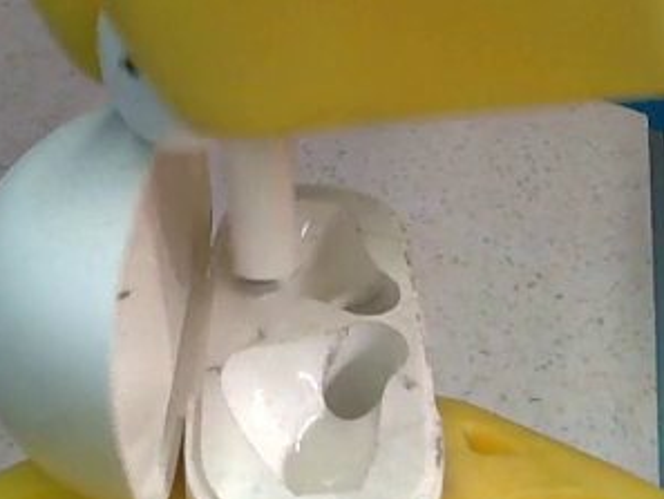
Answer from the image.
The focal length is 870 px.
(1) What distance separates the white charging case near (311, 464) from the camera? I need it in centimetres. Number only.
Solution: 6.6
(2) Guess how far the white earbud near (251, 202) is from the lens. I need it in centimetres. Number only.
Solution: 7.5
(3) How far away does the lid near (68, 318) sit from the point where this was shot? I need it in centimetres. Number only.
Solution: 5.9
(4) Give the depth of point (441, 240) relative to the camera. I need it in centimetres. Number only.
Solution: 47.7
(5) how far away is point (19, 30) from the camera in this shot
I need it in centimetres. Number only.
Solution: 52.5
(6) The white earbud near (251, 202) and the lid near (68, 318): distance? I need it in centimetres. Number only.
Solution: 2.1
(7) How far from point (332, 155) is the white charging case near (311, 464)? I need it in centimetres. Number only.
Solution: 44.9
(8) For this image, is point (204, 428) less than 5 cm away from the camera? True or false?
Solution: False
